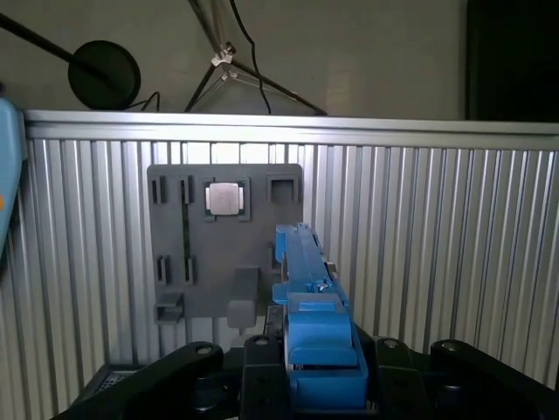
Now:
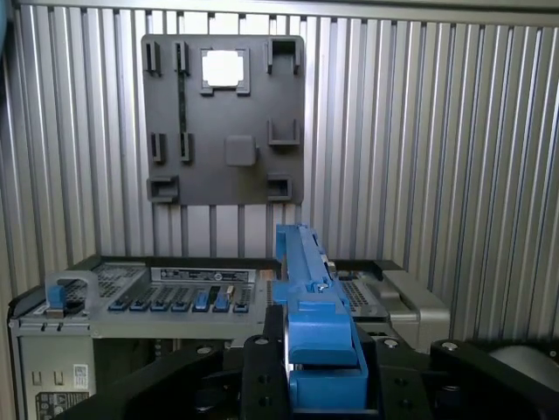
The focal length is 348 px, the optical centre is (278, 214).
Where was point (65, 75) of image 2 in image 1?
[75, 203]
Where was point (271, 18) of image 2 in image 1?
[270, 146]
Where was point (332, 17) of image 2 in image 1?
[329, 145]
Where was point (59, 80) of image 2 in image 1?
[70, 207]
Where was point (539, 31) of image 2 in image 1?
[525, 154]
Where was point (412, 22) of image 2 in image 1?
[405, 148]
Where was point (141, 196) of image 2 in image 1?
[148, 312]
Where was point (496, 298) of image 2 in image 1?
hidden
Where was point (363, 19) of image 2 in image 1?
[359, 146]
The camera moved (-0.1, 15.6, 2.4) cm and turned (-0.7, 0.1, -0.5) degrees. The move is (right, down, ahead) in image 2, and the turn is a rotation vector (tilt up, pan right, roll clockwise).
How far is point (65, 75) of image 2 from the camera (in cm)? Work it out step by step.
Match in image 1: (75, 203)
Lens distortion: small
With the camera's turn undone = (75, 203) rotated by (0.7, -0.1, 0.5) degrees = (74, 197)
Disparity in y = 197 - 75 = 122 px
Pixels from centre = 197 - 214 = -17 px
Depth = (focal length * move down - pixels from centre * move ahead) / disparity = (348 * 15.6 - (-17) * 2.4) / 122 = (5428.8 - (-40.8)) / 122 = 5469.6 / 122 = 44.8 cm
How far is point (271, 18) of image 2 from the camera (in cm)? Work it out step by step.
Match in image 1: (270, 146)
Lens distortion: small
With the camera's turn undone = (270, 146) rotated by (0.7, -0.1, 0.5) degrees = (270, 142)
Disparity in y = 142 - 18 = 124 px
Pixels from centre = 142 - 214 = -72 px
Depth = (focal length * move down - pixels from centre * move ahead) / disparity = (348 * 15.6 - (-72) * 2.4) / 124 = (5428.8 - (-172.8)) / 124 = 5601.6 / 124 = 45.2 cm
